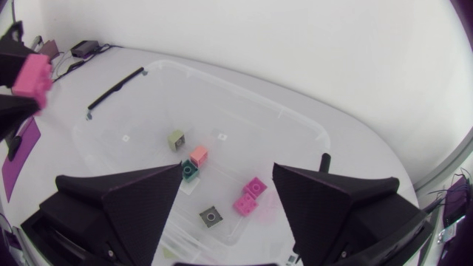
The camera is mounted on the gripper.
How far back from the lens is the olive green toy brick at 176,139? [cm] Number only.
32.2

